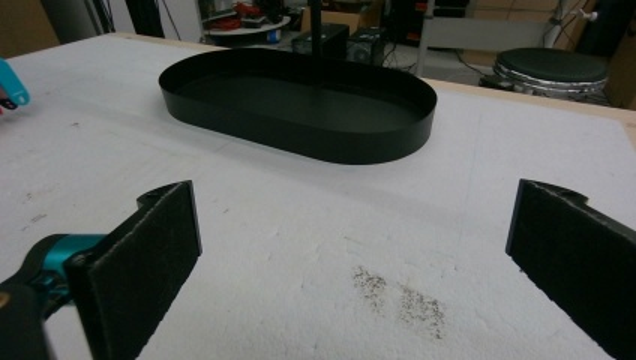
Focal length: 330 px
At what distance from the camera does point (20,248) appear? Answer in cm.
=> I'd estimate 19.9cm.
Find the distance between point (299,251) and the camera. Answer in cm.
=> Maybe 19.6cm.
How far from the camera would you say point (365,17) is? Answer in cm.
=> Maybe 235.8cm.
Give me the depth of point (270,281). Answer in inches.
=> Its depth is about 7.1in.
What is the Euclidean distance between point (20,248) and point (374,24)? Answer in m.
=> Just about 2.722m.
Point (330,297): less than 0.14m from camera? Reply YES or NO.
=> NO.
